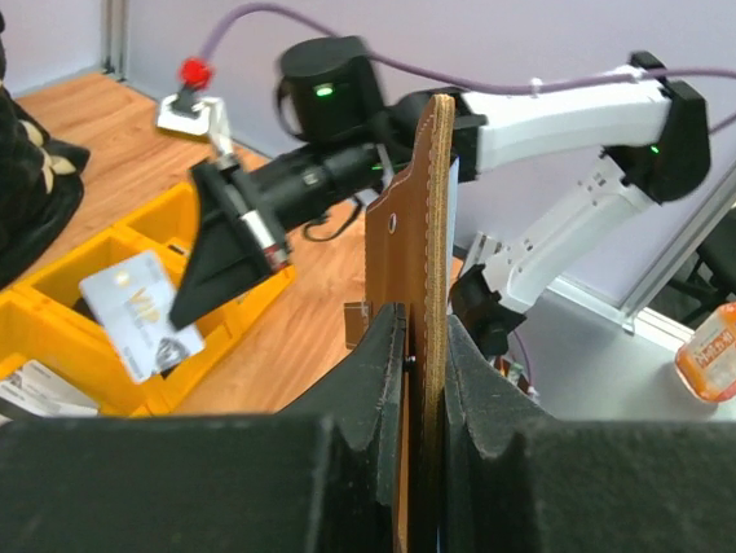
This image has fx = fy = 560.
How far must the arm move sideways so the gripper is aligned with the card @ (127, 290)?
0.217 meters left to line up with the card @ (127, 290).
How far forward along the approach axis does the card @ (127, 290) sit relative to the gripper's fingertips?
Close to 0.145 meters.
